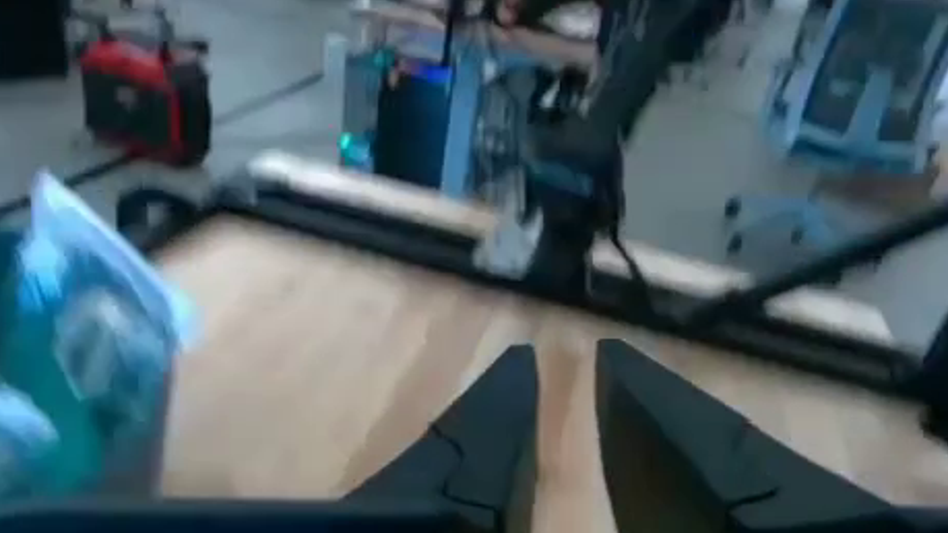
**Question:** How far back from the lens is the bag at [143, 71], in cm? Reply in plain English.
**Answer:** I'd estimate 247 cm.

**Question:** Find the true width of the bag at [143, 71]. I need it in cm. Reply in plain English.
**Answer:** About 51 cm, judging by the image.

